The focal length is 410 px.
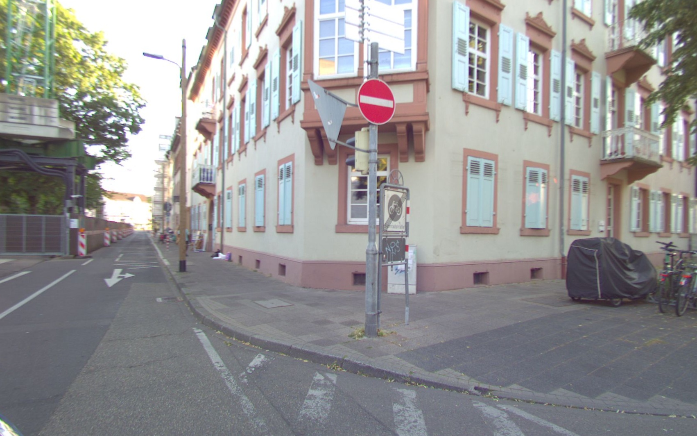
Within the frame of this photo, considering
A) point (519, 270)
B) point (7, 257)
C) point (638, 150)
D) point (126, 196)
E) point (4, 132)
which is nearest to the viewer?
point (519, 270)

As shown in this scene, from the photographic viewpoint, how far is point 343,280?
30.6 ft

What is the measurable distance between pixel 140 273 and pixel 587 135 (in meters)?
15.5

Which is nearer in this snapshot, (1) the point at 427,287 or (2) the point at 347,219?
(1) the point at 427,287

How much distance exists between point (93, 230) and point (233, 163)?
14.8 metres

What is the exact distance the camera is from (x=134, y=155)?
47.9m

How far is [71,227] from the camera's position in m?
19.2

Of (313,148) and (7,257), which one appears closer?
(313,148)

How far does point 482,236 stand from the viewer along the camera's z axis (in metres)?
10.0

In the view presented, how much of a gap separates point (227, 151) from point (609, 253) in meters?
15.5

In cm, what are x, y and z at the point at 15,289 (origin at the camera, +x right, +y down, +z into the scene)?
(-807, 169, 946)

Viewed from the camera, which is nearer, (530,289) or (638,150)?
(530,289)

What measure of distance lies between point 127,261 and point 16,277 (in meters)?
7.08

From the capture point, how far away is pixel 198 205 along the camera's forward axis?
2783 cm

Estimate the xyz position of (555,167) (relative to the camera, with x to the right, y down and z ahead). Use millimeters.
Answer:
(5974, -1412, 12161)

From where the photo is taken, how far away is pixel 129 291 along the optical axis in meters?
9.82

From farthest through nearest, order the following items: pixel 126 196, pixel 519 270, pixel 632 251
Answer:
1. pixel 126 196
2. pixel 519 270
3. pixel 632 251

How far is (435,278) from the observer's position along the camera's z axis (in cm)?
890

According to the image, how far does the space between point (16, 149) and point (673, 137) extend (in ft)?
111

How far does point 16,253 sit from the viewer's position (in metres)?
18.2

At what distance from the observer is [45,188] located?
41825mm

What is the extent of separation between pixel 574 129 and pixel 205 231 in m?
19.9

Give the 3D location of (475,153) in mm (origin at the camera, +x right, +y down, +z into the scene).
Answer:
(2992, -1482, 9869)
